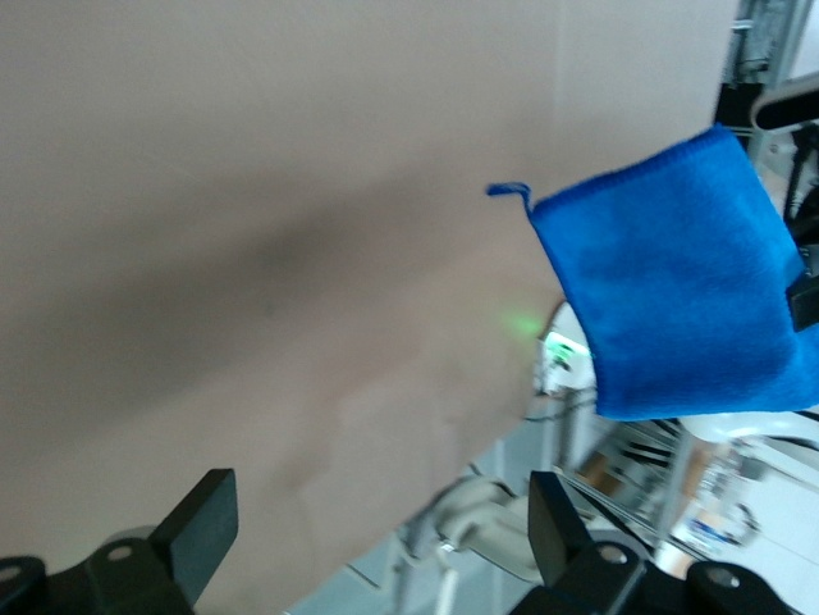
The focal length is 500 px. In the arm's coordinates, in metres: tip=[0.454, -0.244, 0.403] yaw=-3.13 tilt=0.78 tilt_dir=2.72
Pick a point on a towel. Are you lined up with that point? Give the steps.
Towel: pixel (672, 253)
Spot straight below the gripper: (97, 258)
Offset right in the picture ≈ 0.209 m
Offset up in the picture ≈ 0.044 m
Picture right, in the arm's axes = (cos(yaw), sin(yaw)) = (cos(-3.13), sin(-3.13)) = (-1.000, -0.012)
Picture up, in the arm's axes = (-sin(yaw), cos(yaw)) = (0.012, -1.000)
Move = offset right × picture right + offset up × picture up = 0.209 × (-1.000, -0.012) + 0.044 × (0.012, -1.000) = (-0.208, -0.047) m
New position = tip + move = (0.454, -0.244) + (-0.208, -0.047) = (0.246, -0.291) m
Length of the move = √((-0.208)² + (-0.047)²) = 0.213 m
Lined up (within 0.02 m)? 0.213 ≥ 0.02, so no
